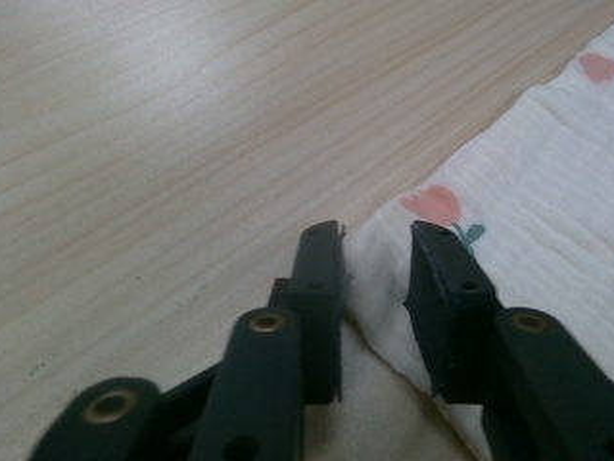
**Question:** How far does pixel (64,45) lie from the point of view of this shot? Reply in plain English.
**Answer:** Pixel (64,45) has a depth from the camera of 157 mm.

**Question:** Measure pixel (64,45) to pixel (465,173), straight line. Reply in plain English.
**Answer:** The distance of pixel (64,45) from pixel (465,173) is about 151 mm.

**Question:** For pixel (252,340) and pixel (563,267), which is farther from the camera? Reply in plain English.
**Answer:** Comparing pixel (252,340) with pixel (563,267), the object at greater depth is pixel (563,267).

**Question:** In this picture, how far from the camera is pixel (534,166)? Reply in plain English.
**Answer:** Pixel (534,166) lies at roughly 132 mm from the camera.

